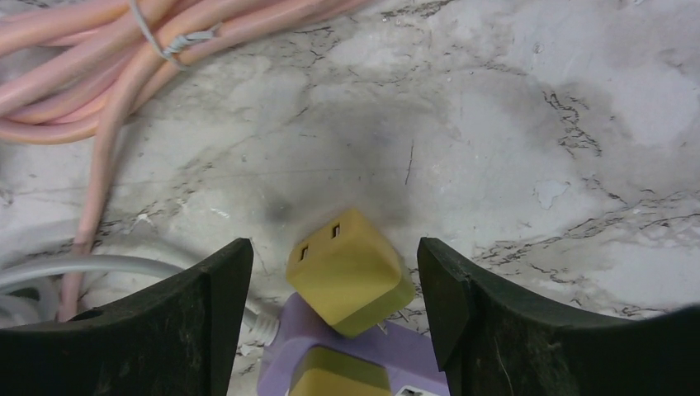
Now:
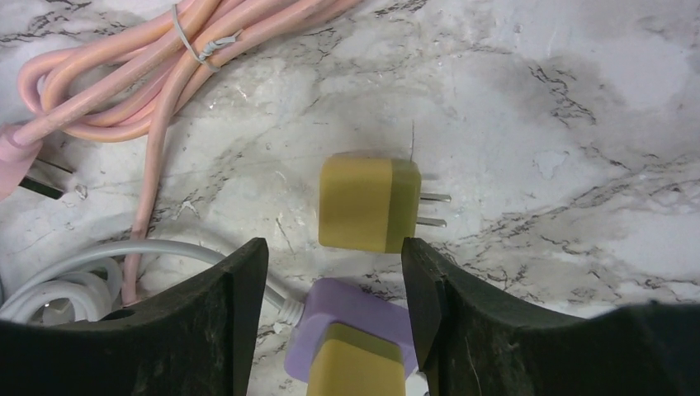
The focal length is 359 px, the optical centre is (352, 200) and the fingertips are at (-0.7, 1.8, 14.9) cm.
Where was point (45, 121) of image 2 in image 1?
out of view
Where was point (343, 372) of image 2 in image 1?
out of view
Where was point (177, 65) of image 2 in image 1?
[135, 57]
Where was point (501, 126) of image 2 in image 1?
[506, 152]
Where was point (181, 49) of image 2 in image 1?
[140, 39]
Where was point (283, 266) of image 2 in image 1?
[255, 287]
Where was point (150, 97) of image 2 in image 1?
[99, 91]
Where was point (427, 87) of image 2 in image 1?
[432, 104]
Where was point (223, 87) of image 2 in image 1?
[192, 85]
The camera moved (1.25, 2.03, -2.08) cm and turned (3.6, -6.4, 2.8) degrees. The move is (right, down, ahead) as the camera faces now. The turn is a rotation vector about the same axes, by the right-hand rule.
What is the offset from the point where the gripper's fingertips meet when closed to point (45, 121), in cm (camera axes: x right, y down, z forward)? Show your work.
In image 1: out of view, so can't triangulate
Depth ≈ 14.5 cm
Right of the camera ≈ -12.6 cm
Down from the camera ≈ -3.2 cm
From the fingertips = (right, down, depth) − fingertips = (-12.6, -3.2, 14.5) − (-0.7, 1.8, 14.9) = (-11.9, -5.0, -0.4) cm
Would the fingertips close on that exact spot? no
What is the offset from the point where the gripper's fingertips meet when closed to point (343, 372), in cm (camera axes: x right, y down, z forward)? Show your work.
In image 1: out of view, so can't triangulate
Depth ≈ 15.2 cm
Right of the camera = (x − centre x) × depth ÷ focal length = (343 − 352) × 15.2 ÷ 359 = -0.4 cm
Down from the camera = (y − centre y) × depth ÷ focal length = (372 − 200) × 15.2 ÷ 359 = 7.3 cm
From the fingertips = (right, down, depth) − fingertips = (-0.4, 7.3, 15.2) − (-0.7, 1.8, 14.9) = (0.3, 5.5, 0.3) cm
Would the fingertips close on that exact spot? no
